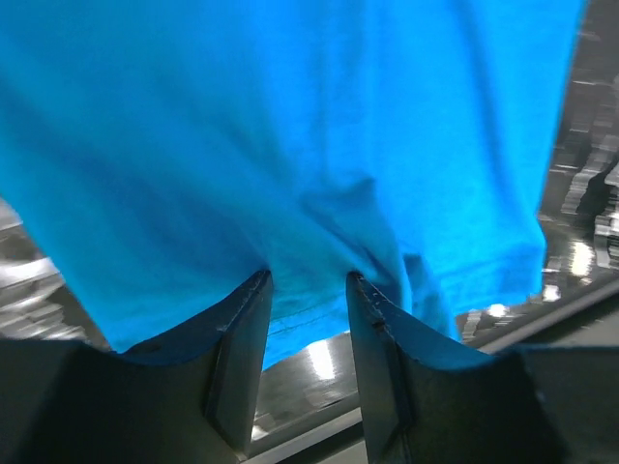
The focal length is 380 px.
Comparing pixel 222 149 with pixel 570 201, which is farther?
pixel 570 201

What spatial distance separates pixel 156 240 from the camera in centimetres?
12.8

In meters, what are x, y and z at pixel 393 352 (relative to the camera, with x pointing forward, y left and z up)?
(0.079, -0.017, -0.024)

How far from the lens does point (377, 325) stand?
9.6cm

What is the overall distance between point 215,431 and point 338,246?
85 millimetres

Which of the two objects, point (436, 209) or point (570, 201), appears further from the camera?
point (570, 201)

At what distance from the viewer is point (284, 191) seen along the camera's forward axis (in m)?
0.134

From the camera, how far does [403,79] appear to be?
5.29 inches

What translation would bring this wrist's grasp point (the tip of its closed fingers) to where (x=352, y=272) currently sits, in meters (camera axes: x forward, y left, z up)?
(0.004, -0.019, 0.004)

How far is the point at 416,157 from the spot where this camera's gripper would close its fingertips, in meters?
0.067

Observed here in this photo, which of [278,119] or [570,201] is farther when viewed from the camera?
[570,201]

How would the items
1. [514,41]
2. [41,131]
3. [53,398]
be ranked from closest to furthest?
1. [53,398]
2. [41,131]
3. [514,41]

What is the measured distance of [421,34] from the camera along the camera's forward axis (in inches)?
5.05

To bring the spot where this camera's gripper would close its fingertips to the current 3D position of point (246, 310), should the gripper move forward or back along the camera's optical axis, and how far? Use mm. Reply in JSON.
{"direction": "back", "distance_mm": 41}

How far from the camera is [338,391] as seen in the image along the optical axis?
7.80 inches

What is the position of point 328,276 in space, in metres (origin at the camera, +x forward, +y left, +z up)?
(0.154, -0.007, -0.017)

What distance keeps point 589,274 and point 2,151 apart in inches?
11.66

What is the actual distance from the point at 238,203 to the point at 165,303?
0.152ft

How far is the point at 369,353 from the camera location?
106 mm

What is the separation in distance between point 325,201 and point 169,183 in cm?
5.5

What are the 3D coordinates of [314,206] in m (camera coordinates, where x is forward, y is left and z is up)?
(0.140, -0.001, 0.011)

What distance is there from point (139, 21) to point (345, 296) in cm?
12.1

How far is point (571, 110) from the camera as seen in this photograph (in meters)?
0.170

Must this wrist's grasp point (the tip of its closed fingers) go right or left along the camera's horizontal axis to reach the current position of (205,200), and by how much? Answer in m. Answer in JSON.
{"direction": "left", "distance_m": 0.033}

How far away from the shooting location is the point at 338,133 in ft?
0.434

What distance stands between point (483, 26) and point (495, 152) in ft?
0.164

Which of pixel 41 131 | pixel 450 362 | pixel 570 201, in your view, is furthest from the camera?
pixel 570 201
